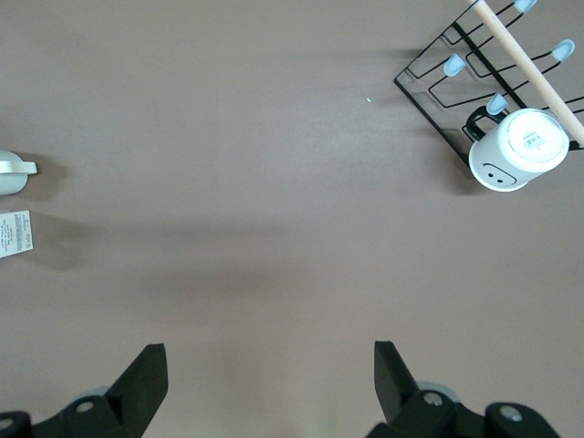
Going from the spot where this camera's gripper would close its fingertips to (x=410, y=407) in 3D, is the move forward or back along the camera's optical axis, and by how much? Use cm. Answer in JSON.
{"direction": "back", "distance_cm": 6.2}

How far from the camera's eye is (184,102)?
23.42 inches

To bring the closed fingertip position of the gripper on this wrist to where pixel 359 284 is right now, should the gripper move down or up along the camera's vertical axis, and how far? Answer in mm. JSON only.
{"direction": "down", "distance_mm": 55}

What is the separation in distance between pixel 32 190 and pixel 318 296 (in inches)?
21.31

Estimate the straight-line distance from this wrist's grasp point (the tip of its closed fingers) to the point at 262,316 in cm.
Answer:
49.8

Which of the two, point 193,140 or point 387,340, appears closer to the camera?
point 193,140

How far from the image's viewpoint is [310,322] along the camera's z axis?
64.6 cm

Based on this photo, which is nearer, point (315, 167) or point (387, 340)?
point (315, 167)

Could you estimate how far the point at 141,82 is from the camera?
59.1cm

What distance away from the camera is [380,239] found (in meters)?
0.62

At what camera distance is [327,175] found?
0.61m

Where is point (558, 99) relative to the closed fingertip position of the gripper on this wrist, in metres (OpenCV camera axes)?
(0.325, -0.203, 0.252)

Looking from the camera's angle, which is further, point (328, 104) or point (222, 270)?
point (222, 270)

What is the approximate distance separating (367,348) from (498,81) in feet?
1.69

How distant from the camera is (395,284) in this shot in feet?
2.08

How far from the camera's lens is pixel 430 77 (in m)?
0.58

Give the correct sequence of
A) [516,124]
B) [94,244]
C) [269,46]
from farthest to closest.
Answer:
[94,244] > [269,46] > [516,124]

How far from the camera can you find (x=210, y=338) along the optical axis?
0.65 meters

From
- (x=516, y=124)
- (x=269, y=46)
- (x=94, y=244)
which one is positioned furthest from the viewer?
(x=94, y=244)

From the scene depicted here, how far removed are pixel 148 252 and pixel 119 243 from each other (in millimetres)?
55

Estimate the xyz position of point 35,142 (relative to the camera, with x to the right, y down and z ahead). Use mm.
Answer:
(-450, -135, 607)

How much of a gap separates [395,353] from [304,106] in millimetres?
519

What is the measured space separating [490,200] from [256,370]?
522mm

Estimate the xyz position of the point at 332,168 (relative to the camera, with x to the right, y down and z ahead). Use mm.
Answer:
(66, -89, 607)

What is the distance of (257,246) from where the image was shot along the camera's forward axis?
2.060ft

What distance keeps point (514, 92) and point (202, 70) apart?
0.52 meters

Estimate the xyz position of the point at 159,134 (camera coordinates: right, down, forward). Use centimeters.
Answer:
(-23.1, -14.7, 60.3)
